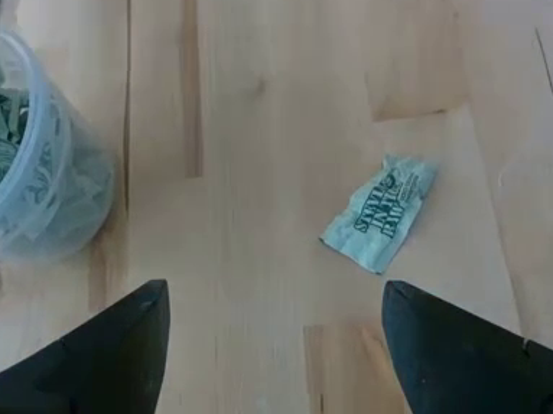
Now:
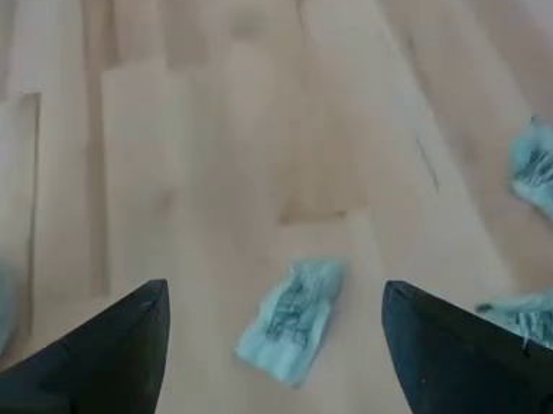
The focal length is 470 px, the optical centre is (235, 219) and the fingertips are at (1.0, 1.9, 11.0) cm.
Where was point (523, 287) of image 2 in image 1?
out of view
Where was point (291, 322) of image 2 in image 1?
[381, 215]
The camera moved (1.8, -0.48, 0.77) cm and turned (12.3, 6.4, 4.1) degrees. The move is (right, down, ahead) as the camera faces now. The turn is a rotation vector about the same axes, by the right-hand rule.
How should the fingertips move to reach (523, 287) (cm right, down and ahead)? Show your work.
Same point in image 1: out of view, so can't triangulate
Depth ≈ 19.1 cm
Right of the camera ≈ 11.9 cm
Down from the camera ≈ 2.8 cm
Offset = (right, down, depth) - fingertips = (11.9, 2.8, 19.1) - (1.0, 1.9, 11.0) = (10.9, 0.9, 8.1) cm
If I closed now, would that point be between the fingertips? no
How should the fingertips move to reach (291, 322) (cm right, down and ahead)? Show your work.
Same point in image 1: (381, 215)
Lens distortion: small
Corrected for the turn = (381, 215) rotated by (-12.3, -6.4, -4.1) degrees = (330, 307)
Parallax in x = 330 - 291 = 39 px
Pixels from centre = 330 - 235 = 95 px
Depth = (focal length * move right - pixels from centre * move ahead) / parallax = (470 * 1.8 - 95 * 0.77) / 39 = (846 - 73.15) / 39 = 772.85 / 39 = 19.8 cm
Right of the camera = (x - centre x) * depth / focal length = (291 - 235) * 19.8 / 470 = 2.4 cm
Down from the camera = (y - centre y) * depth / focal length = (322 - 219) * 19.8 / 470 = 4.3 cm
Offset = (right, down, depth) - fingertips = (2.4, 4.3, 19.8) - (1.0, 1.9, 11.0) = (1.4, 2.4, 8.8) cm
If I closed now, would that point be between the fingertips? no
